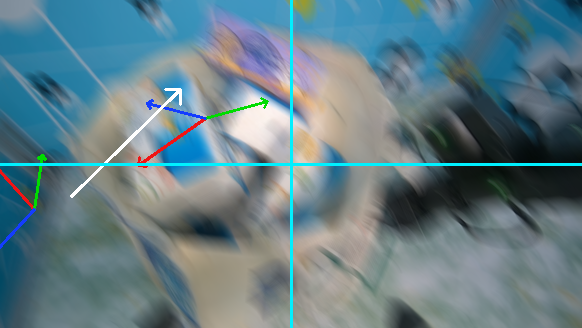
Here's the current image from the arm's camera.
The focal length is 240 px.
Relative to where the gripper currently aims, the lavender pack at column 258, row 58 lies 23 mm to the left and 85 mm up.
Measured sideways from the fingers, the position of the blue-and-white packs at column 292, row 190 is 14 mm to the right.
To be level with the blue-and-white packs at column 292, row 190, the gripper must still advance 162 mm.
